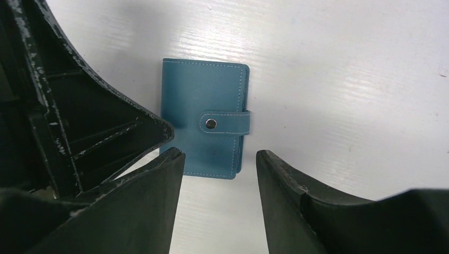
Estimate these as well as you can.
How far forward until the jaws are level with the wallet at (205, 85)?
7.5 centimetres ahead.
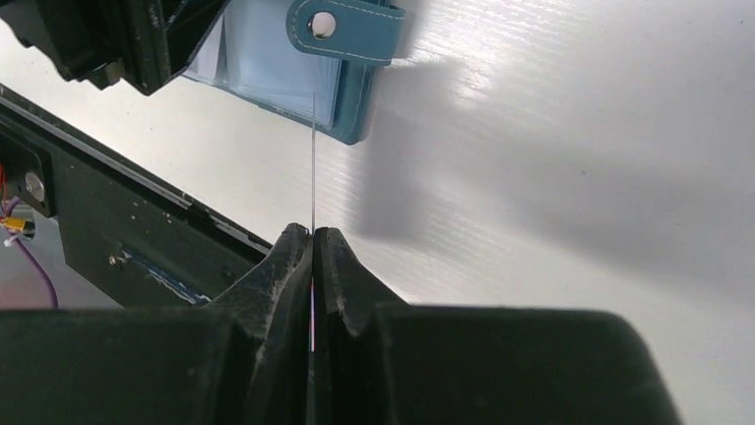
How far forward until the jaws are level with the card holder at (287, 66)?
8.4 centimetres ahead.
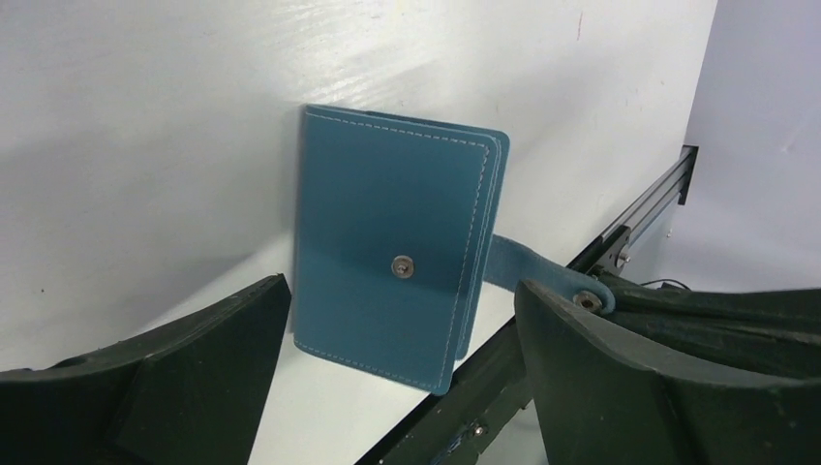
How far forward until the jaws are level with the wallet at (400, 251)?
1.6 centimetres ahead.
